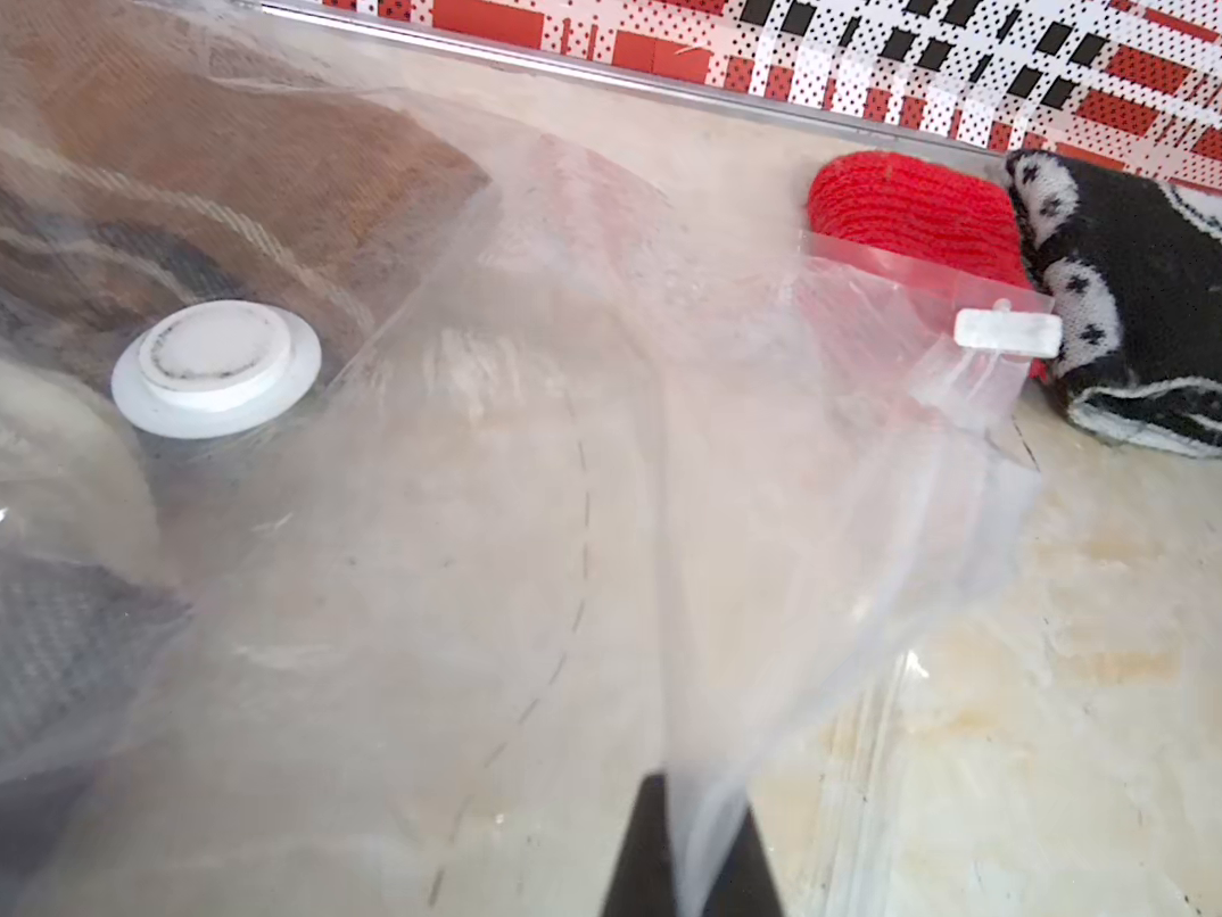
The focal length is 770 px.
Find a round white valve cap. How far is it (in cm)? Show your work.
Pixel: (229, 361)
Edge pixels: (200, 303), (231, 433)
Apparent size = sqrt((231 - 200)^2 + (433 - 303)^2) = 134 px
Physical size ≈ 3.8 cm
Depth = focal length * physical size / apparent size = 770 * 3.8 / 134 = 21.8 cm
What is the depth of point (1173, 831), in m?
0.300
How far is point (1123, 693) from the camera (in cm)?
33.1
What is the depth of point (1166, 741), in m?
0.324
